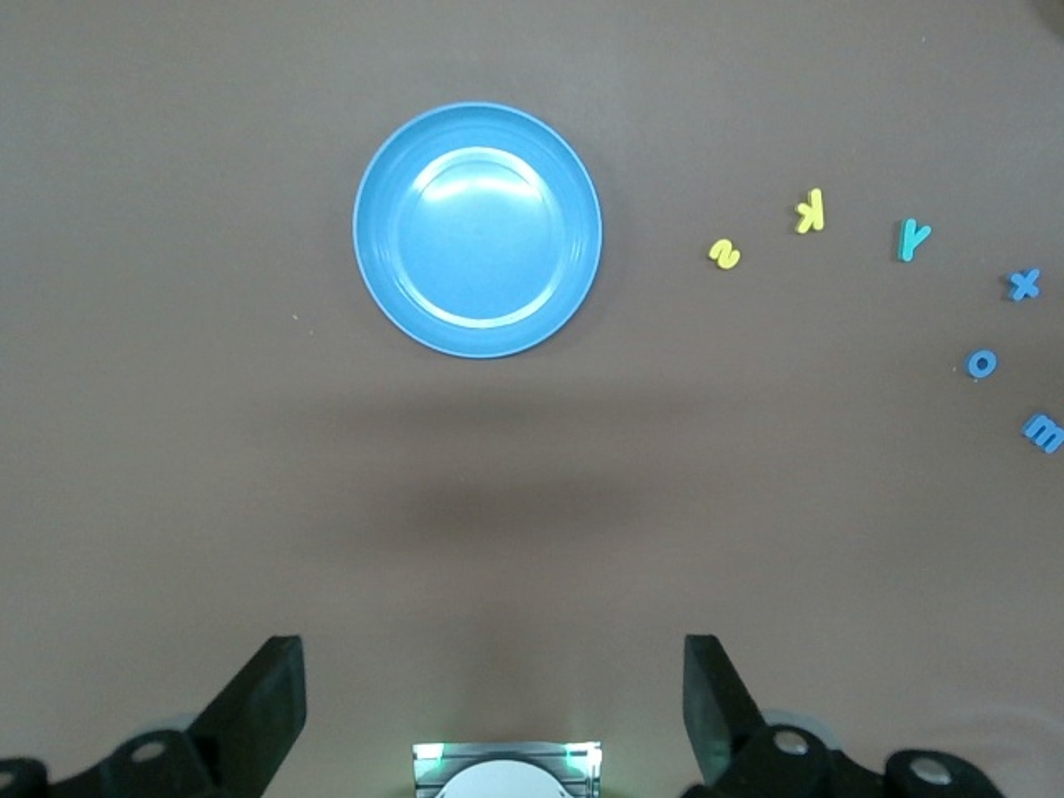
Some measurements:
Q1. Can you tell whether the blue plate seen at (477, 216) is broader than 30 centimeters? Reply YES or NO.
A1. NO

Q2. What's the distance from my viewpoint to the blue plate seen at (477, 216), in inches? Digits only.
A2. 20.6

